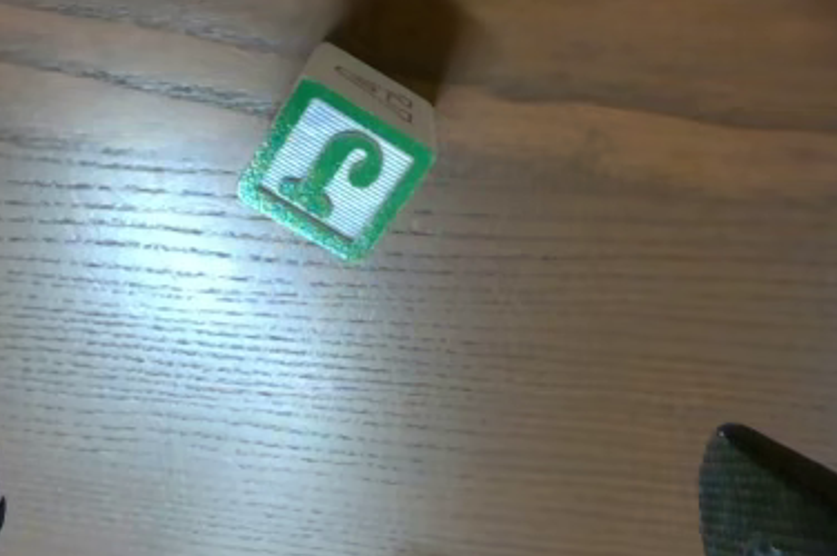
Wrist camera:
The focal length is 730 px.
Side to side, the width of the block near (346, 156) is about 3.0 cm.
